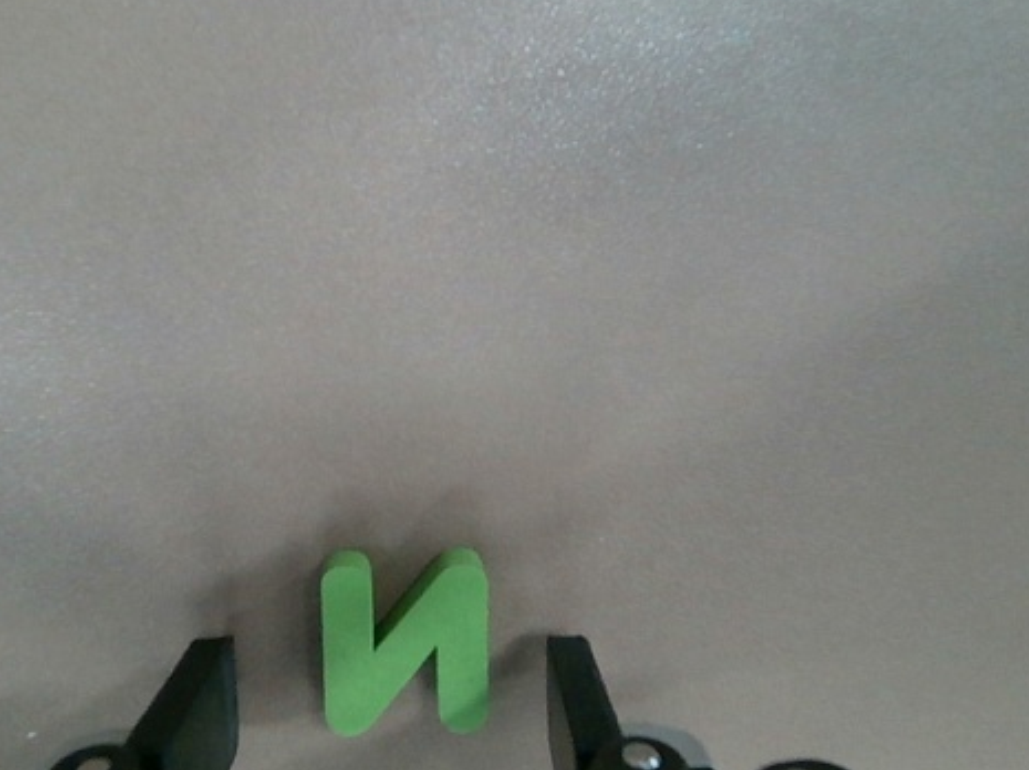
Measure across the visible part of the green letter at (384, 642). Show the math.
Actual span ~ 2.9 cm
Edges: (324, 644), (488, 641)
Apparent span = sqrt((488 - 324)**2 + (644 - 641)**2) = 164 px
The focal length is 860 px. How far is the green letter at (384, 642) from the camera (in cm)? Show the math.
Depth = focal length * actual span / apparent span = 860 * 2.9 / 164 = 15.2 cm
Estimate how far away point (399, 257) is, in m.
0.153
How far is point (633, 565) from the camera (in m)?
0.161
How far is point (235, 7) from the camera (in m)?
0.147
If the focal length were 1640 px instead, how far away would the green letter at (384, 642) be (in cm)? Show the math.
Depth = focal length * actual span / apparent span = 1640 * 2.9 / 164 = 29.0 cm
